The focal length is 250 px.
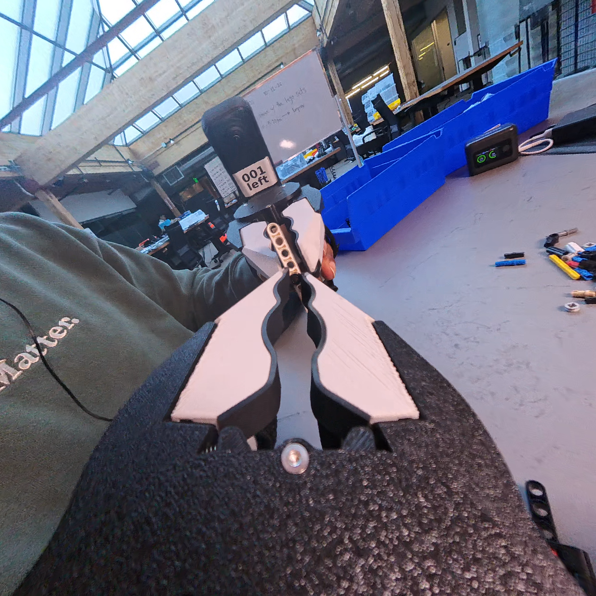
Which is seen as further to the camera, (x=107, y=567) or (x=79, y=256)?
(x=79, y=256)

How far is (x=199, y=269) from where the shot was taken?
1.512 feet

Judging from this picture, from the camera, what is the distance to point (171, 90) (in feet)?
14.616

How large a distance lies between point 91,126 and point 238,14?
310.8 cm

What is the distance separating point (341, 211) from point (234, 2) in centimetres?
566.3

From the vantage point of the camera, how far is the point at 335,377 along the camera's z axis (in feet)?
0.242

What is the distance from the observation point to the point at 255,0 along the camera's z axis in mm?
3952

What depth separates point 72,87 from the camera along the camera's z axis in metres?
4.684

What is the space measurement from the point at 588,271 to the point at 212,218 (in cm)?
522.5

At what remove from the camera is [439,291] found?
27.8cm

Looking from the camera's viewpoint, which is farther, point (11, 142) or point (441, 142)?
point (11, 142)

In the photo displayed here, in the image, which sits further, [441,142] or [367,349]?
[441,142]

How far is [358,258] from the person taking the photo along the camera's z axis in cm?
44.2

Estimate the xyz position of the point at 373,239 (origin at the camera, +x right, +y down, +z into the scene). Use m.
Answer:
(0.137, -0.106, 0.456)

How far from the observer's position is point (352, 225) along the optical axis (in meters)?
0.420

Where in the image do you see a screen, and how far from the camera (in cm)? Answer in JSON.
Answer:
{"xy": [491, 150], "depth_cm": 45.4}

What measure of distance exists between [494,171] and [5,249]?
705mm

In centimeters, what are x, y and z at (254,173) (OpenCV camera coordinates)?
(-4.3, -12.5, 25.0)
